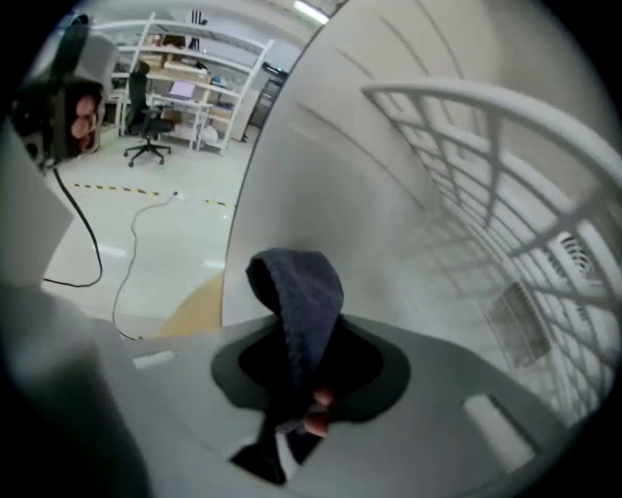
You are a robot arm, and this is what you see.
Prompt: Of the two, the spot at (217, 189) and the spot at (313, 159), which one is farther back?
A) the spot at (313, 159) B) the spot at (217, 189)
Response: B

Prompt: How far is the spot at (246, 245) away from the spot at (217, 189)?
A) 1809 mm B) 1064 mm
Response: A

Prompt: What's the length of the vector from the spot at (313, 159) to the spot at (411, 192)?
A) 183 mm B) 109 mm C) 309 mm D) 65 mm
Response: B

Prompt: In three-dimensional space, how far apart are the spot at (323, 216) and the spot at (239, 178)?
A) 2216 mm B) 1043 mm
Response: A

